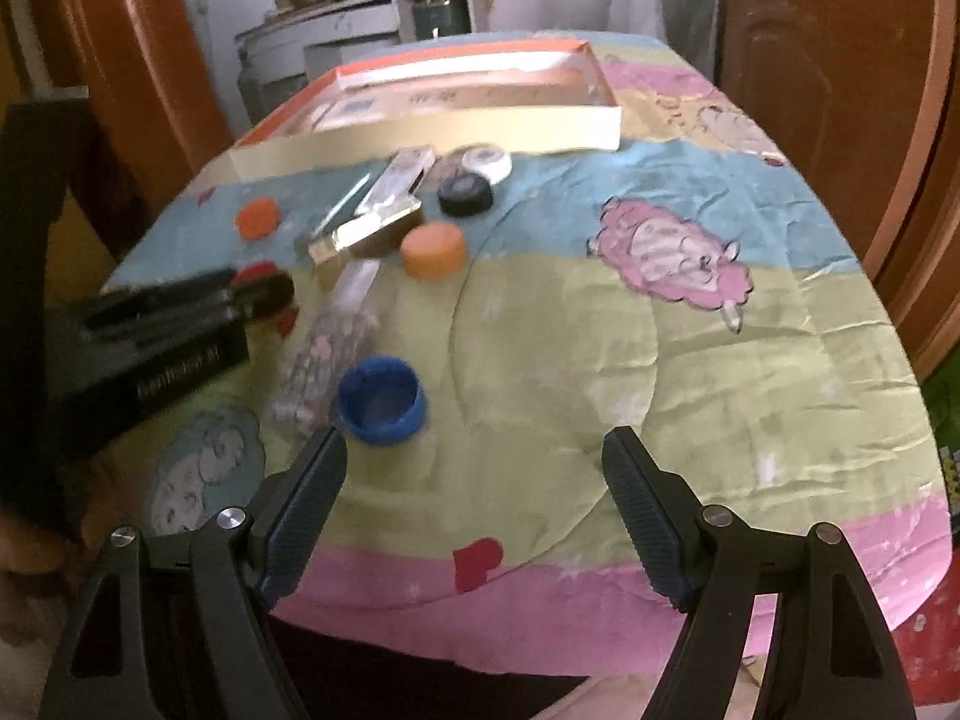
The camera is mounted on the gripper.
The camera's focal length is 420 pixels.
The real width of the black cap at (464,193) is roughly 3cm.
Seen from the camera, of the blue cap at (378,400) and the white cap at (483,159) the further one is the white cap.
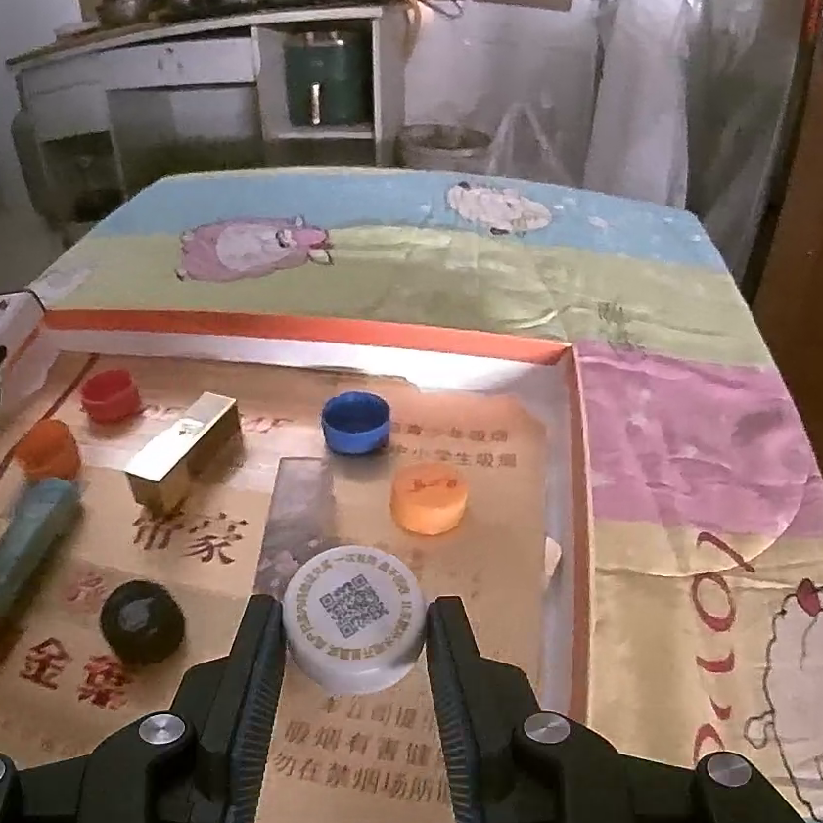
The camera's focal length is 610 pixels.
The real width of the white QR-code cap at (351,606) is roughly 3cm.
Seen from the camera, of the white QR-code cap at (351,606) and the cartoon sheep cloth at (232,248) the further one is the cartoon sheep cloth.
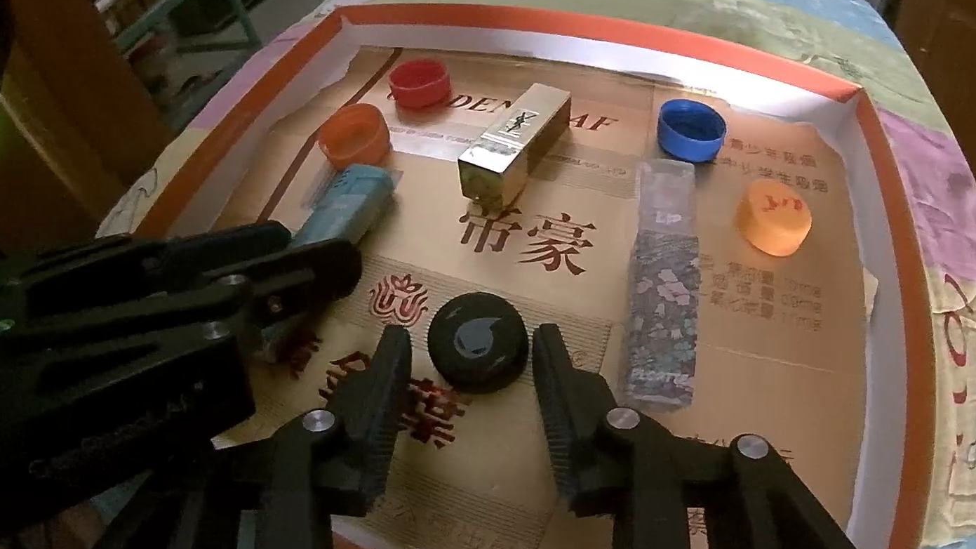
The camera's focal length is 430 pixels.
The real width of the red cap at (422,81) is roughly 3cm.
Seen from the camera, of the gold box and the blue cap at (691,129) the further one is the blue cap.
